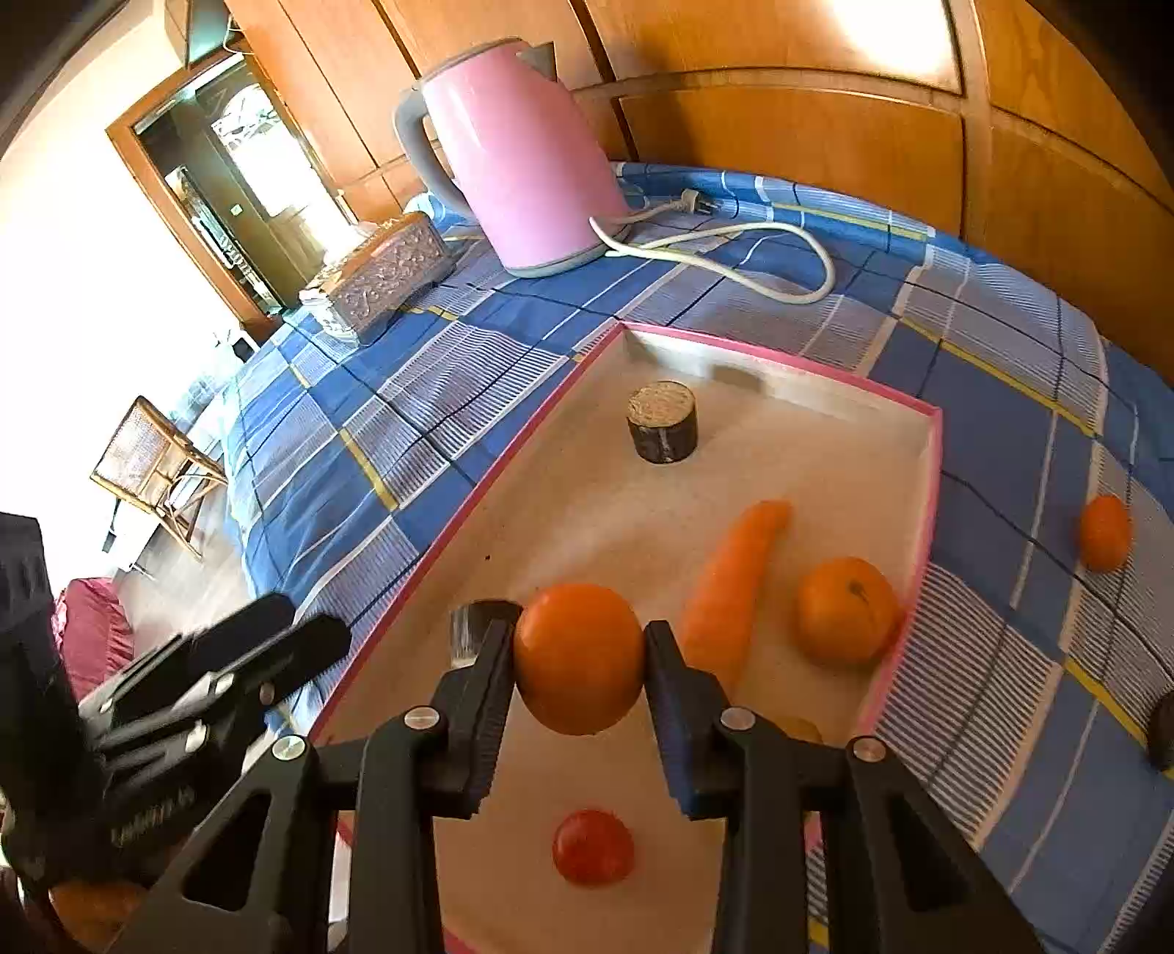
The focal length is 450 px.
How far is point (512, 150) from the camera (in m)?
0.291
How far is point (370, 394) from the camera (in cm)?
38.2
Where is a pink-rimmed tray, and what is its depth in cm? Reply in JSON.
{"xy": [569, 505], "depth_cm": 22.7}
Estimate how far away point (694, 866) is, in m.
0.123
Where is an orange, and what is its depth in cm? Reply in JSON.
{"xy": [577, 637], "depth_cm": 10.2}
